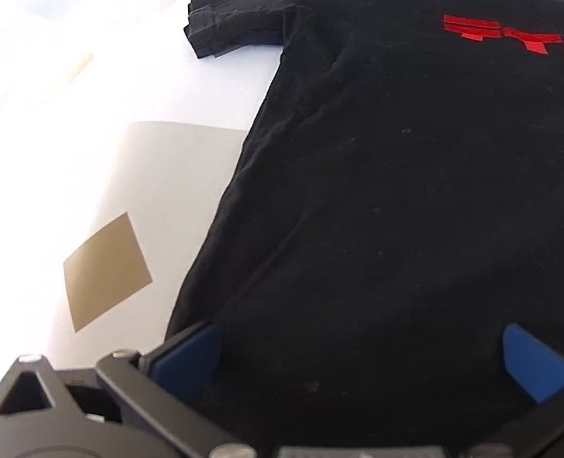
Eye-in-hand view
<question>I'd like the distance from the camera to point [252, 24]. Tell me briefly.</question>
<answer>Close to 24.9 cm.</answer>
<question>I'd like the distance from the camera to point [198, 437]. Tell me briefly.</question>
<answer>Close to 6.8 cm.</answer>
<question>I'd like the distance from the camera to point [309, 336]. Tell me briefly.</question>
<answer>Close to 14.0 cm.</answer>
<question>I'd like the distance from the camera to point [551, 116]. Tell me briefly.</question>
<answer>Close to 18.9 cm.</answer>
